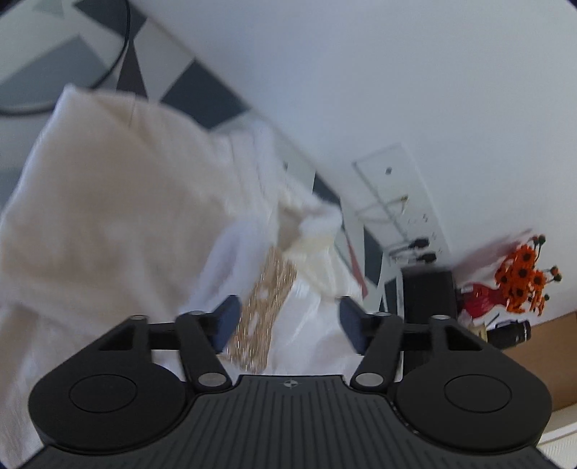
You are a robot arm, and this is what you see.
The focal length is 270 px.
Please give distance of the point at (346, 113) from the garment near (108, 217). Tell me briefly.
I'd say 13.3 inches.

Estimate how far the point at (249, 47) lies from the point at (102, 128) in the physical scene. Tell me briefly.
About 9.0 inches.

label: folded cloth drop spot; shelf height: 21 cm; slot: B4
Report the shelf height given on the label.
21 cm

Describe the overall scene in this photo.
A crumpled cream or white piece of fabric lies on a surface with a dark and light geometric pattern, next to a large pale rounded surface. Black gripper parts fill the bottom of the view, and something with red and orange flower-like shapes is at the right.

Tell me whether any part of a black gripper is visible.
Yes, along the bottom.

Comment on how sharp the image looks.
Somewhat soft and blurry.

